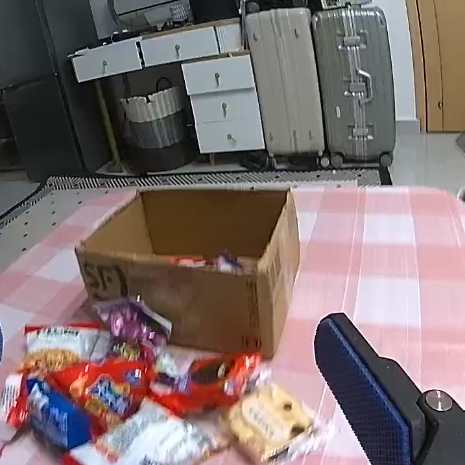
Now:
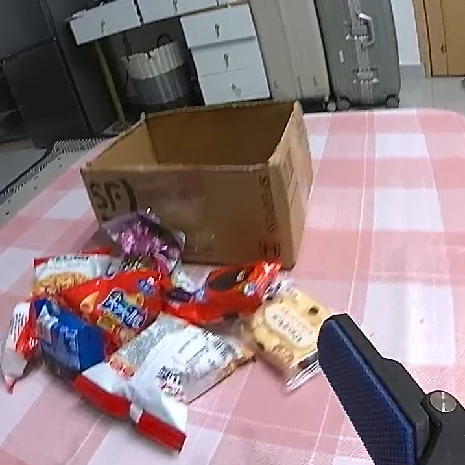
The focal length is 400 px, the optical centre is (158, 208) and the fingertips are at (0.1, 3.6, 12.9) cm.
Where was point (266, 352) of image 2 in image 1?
[240, 443]
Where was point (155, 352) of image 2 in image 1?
[138, 442]
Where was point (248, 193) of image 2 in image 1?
[234, 292]
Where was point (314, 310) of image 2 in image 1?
[288, 405]
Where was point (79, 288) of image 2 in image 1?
[69, 371]
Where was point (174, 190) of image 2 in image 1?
[164, 281]
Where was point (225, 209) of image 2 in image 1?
[212, 302]
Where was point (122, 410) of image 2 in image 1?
out of view
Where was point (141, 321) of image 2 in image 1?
[126, 408]
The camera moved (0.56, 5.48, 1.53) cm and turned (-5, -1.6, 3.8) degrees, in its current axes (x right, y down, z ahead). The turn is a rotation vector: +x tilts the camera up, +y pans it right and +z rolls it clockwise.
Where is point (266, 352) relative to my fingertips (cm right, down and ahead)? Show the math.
In image 1: (240, 443)
Lens distortion: too large to triangulate
Depth ≈ 28.7 cm
Right of the camera ≈ 8.3 cm
Down from the camera ≈ 11.1 cm
Offset = (right, down, depth) − fingertips = (8.3, 11.1, 28.7) − (0.1, 3.6, 12.9) = (8.2, 7.5, 15.8) cm
Is that point where the fingertips would close? no
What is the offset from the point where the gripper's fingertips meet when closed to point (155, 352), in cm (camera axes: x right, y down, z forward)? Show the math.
In image 1: (138, 442)
Lens distortion: too large to triangulate
Depth ≈ 26.9 cm
Right of the camera ≈ -0.2 cm
Down from the camera ≈ 10.1 cm
Offset = (right, down, depth) − fingertips = (-0.2, 10.1, 26.9) − (0.1, 3.6, 12.9) = (-0.3, 6.5, 14.0) cm
Is that point where the fingertips would close? no
